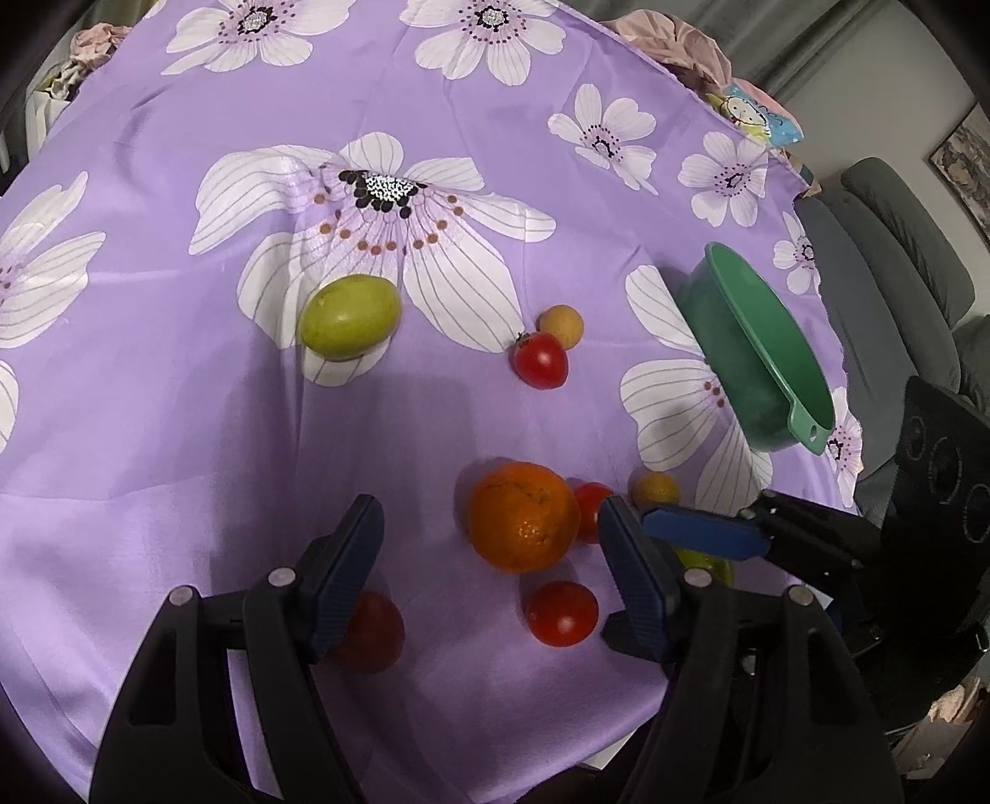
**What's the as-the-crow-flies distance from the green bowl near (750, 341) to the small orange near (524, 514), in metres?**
Approximately 0.201 m.

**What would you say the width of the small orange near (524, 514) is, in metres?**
Approximately 0.042 m.

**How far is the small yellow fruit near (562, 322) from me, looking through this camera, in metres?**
Approximately 0.213 m.

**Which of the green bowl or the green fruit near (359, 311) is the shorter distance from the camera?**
The green fruit.

